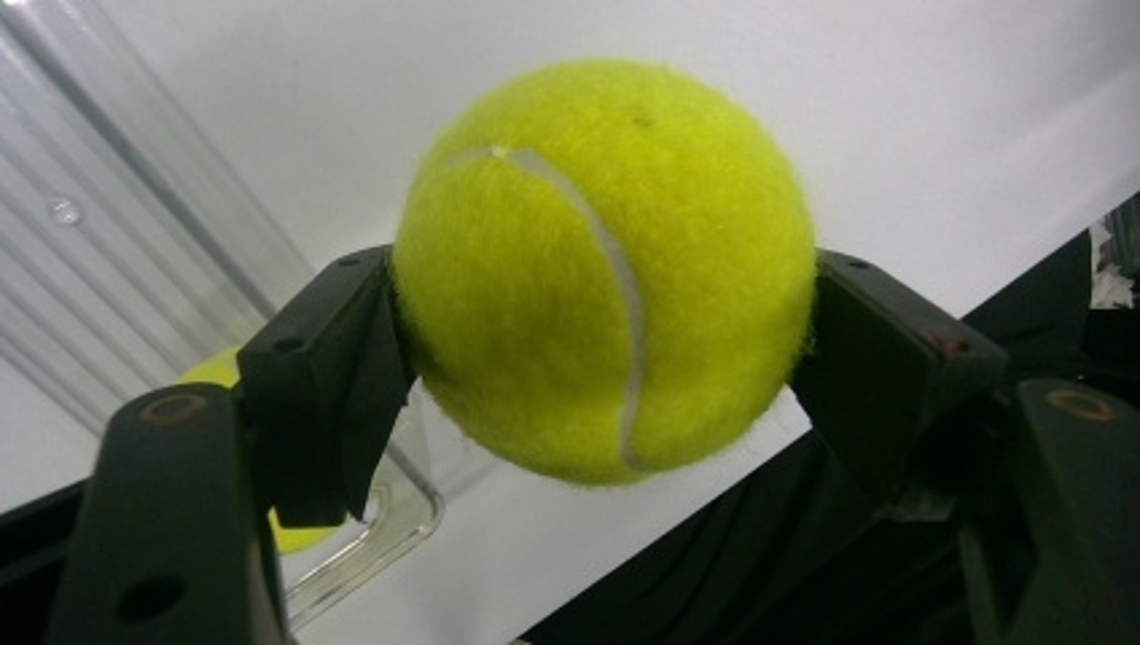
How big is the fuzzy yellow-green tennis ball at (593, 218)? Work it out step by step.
True size: about 6.5 cm
Edges: (558, 65), (653, 470)
Size in pixels = sqrt((653 - 558)^2 + (470 - 65)^2) = 416 px
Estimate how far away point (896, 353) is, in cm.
8.0
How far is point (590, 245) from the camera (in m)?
0.079
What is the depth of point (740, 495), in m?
0.350
